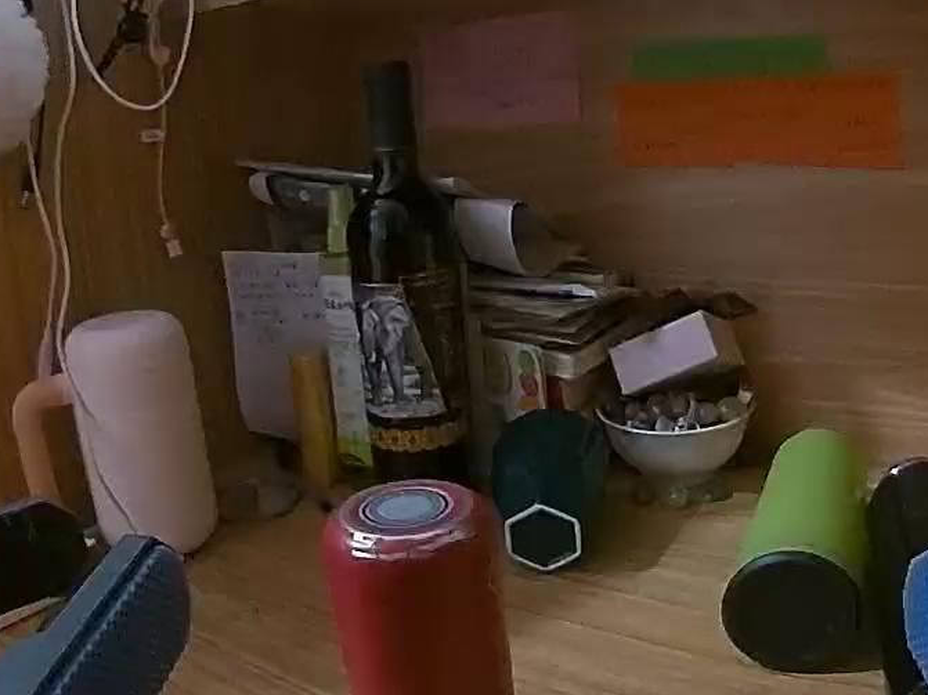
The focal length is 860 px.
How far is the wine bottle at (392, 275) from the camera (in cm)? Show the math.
Physical size: about 6.7 cm
Edge pixels: (353, 280), (458, 269)
Size in pixels = sqrt((458 - 353)^2 + (280 - 269)^2) = 106 px
Depth = focal length * physical size / size in pixels = 860 * 6.7 / 106 = 54.4 cm
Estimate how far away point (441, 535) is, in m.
0.271
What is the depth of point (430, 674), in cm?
27.4
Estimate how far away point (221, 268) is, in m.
0.640
